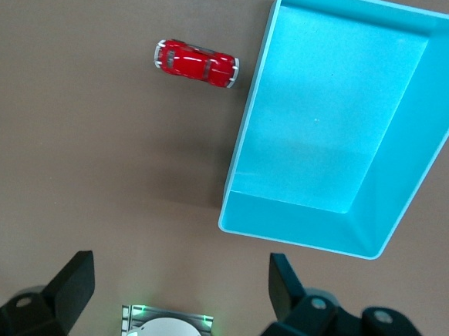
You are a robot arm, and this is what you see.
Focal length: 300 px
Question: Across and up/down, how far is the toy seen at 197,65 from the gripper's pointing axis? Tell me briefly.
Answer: You'd move 0.004 meters right and 0.148 meters up.

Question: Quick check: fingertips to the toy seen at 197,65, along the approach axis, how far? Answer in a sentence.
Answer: The axial distance from the jaws to the toy seen at 197,65 is 0.256 meters.

